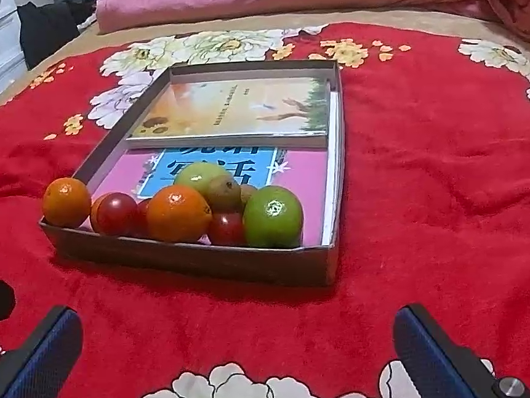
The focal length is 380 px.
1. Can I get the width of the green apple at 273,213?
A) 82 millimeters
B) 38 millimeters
B
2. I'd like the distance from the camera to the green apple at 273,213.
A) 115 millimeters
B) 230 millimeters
B
